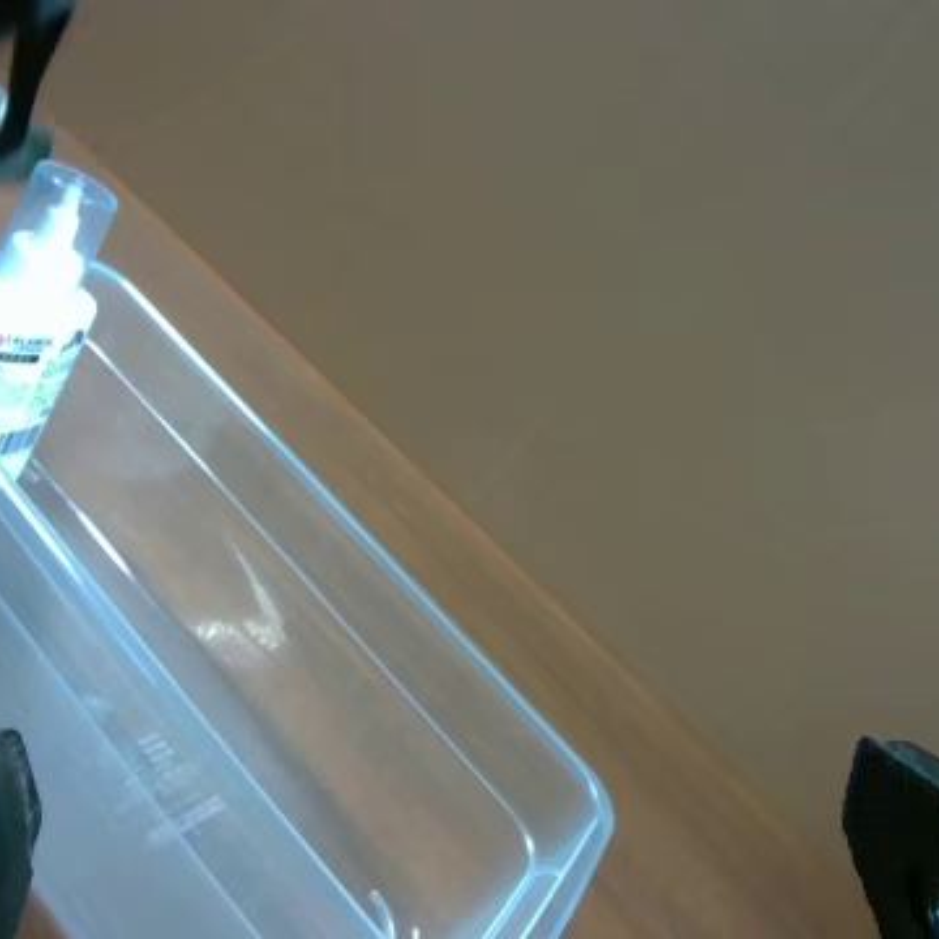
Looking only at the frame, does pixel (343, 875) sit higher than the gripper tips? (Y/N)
N.
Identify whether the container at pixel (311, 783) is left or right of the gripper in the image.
It's left for the container at pixel (311, 783).
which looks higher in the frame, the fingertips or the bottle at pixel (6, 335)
The bottle at pixel (6, 335) is higher in the frame.
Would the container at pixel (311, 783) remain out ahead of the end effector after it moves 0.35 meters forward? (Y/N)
N
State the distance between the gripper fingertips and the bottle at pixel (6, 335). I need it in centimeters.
About 28.0 centimeters straight-line.
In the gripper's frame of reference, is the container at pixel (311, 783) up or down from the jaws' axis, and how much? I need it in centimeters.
You'd move 19.3 centimeters down.
